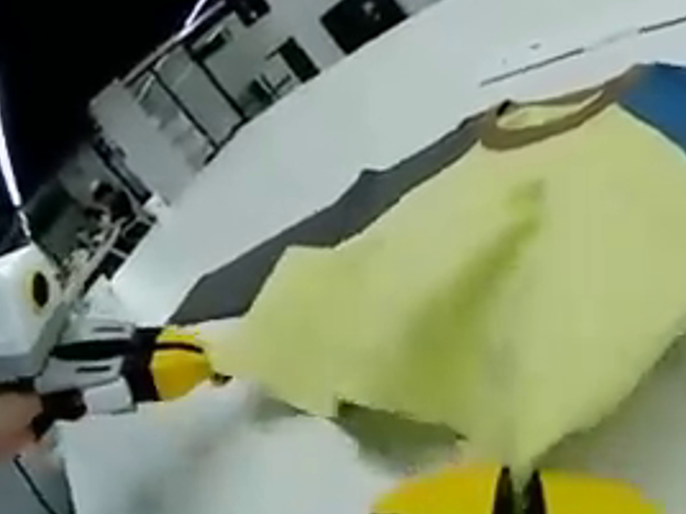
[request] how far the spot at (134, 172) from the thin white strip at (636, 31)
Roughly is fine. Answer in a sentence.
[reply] The estimated distance from the thin white strip at (636, 31) to the spot at (134, 172) is 626 cm.
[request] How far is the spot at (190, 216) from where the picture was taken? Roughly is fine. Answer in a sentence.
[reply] The camera is separated from the spot at (190, 216) by 121 cm.
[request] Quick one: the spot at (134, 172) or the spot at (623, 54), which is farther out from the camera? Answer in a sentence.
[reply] Checking the spot at (623, 54) against the spot at (134, 172), the farther from the camera turns out to be the spot at (134, 172).
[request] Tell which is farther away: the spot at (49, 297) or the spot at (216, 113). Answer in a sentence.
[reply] Comparing how far the spot at (49, 297) and the spot at (216, 113) are from the camera, the farther is the spot at (216, 113).
